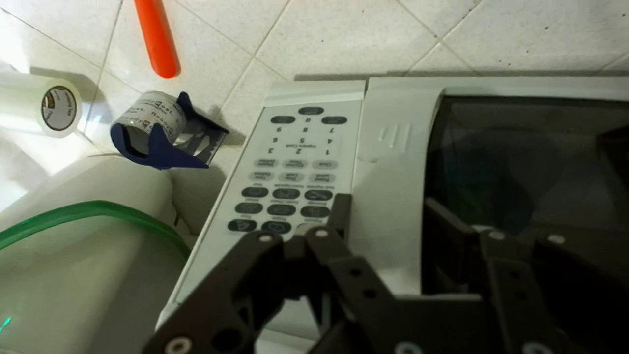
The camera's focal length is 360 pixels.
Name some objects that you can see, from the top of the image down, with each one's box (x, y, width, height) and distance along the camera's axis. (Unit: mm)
orange plastic handle: [135, 0, 43, 78], 299 mm
clear tape roll: [0, 72, 82, 66], 328 mm
white microwave: [159, 77, 470, 266], 285 mm
clear tape roll: [114, 91, 72, 63], 340 mm
blue tape dispenser: [110, 91, 119, 78], 318 mm
white rounded appliance: [0, 156, 185, 198], 320 mm
green cable: [0, 200, 190, 59], 320 mm

